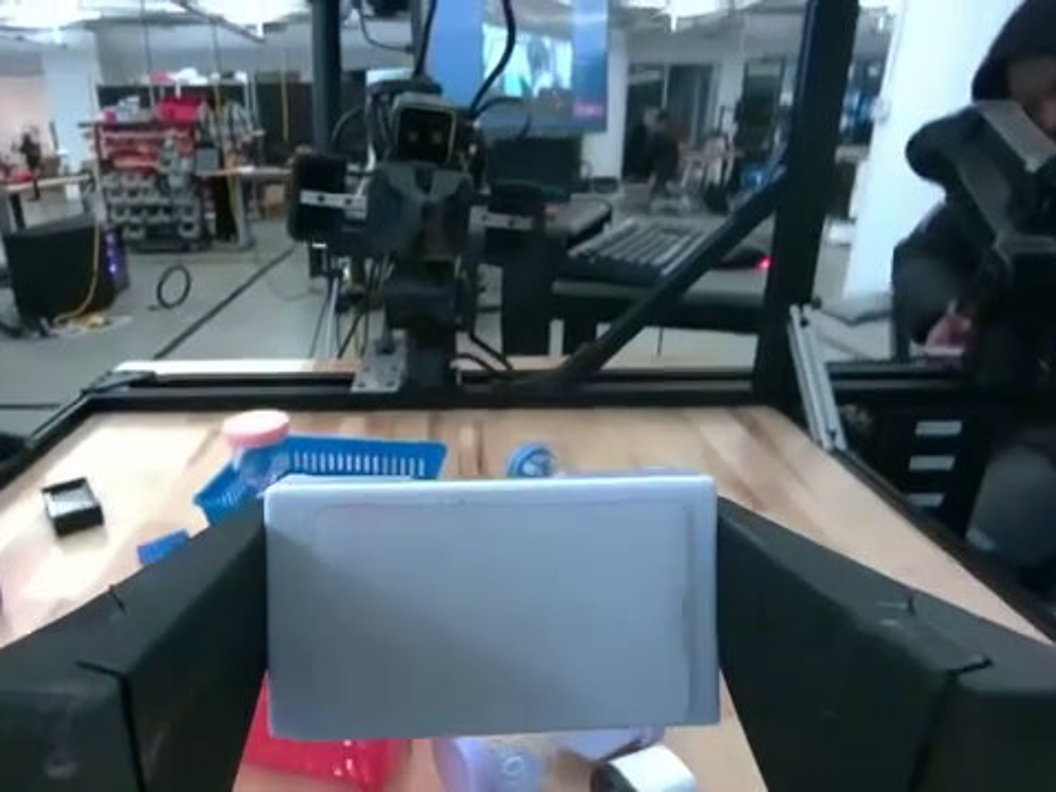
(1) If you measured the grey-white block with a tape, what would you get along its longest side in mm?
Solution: 58
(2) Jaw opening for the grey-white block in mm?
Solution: 33
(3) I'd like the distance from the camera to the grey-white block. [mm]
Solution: 91
